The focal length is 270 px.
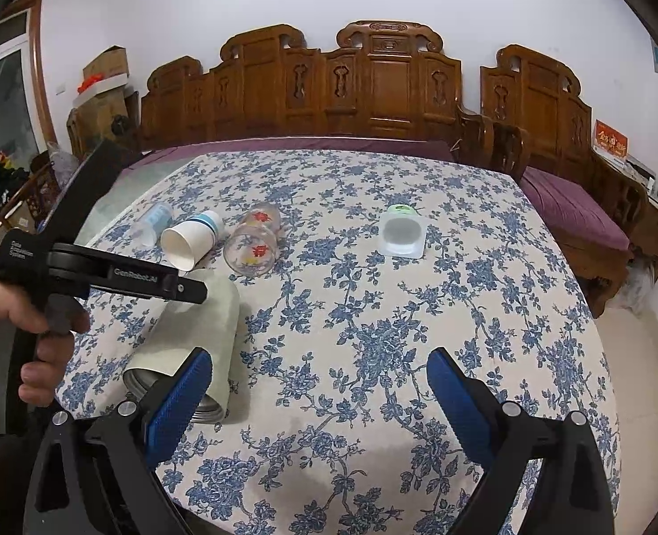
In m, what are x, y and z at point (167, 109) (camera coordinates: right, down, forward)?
(-1.113, -1.121, 1.436)

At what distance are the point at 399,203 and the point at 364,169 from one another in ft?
0.576

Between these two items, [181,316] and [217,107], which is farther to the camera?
[217,107]

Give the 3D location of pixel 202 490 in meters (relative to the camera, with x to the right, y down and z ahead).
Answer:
(-0.104, 0.185, 0.153)

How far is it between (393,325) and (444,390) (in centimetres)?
18.6

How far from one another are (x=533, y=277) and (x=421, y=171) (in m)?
0.379

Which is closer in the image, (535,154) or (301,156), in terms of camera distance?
(301,156)

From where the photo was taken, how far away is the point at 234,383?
0.236m

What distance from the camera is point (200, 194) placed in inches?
22.29

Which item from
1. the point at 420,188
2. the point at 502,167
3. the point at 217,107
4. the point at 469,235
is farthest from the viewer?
the point at 217,107

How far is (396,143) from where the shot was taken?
113.0 cm

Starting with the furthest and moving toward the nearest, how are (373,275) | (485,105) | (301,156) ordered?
(485,105) > (301,156) > (373,275)

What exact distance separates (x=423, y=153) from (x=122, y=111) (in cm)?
210.0

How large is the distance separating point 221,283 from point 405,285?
0.698 feet

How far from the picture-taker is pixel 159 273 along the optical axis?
0.484ft

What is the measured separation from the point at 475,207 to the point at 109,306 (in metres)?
0.661

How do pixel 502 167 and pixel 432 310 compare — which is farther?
pixel 502 167

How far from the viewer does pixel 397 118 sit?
1171 millimetres

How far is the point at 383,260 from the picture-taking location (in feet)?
1.192

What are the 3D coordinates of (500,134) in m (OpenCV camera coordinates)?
(0.597, -0.462, 0.728)

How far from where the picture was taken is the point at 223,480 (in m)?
0.163

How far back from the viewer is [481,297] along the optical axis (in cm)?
30.5

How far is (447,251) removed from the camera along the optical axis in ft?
1.224
